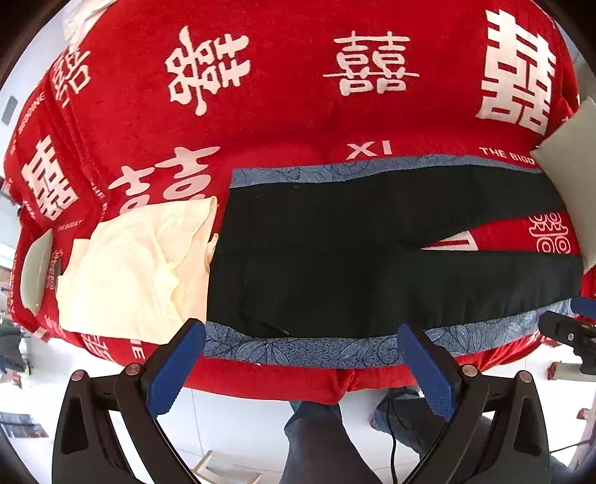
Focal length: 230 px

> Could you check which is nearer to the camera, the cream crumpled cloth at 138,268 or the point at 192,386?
the point at 192,386
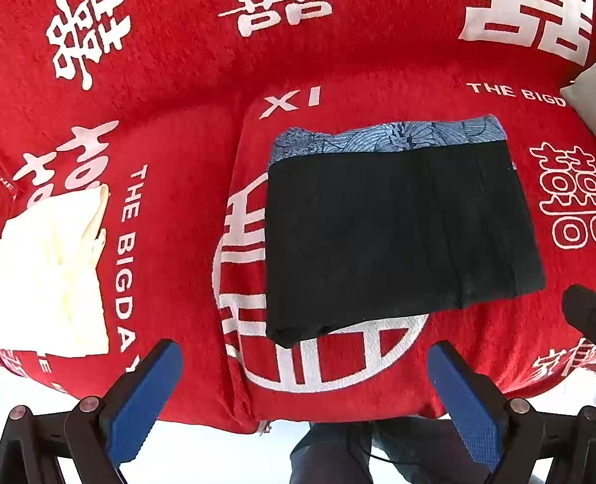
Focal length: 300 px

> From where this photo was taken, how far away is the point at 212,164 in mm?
437 mm
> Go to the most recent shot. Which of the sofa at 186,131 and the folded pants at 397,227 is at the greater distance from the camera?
the sofa
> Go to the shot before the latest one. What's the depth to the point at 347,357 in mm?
309 mm
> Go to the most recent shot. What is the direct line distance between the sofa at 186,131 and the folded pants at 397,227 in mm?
390 mm
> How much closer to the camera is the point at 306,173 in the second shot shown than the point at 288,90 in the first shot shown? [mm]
90 mm
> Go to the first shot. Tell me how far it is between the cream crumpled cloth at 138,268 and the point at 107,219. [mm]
317 mm
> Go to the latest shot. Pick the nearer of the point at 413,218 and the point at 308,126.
the point at 413,218
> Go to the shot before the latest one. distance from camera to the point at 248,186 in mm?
436 mm
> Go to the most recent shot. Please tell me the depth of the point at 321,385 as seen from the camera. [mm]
307 mm
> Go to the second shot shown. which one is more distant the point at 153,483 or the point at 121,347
the point at 153,483
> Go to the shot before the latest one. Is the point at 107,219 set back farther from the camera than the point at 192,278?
yes
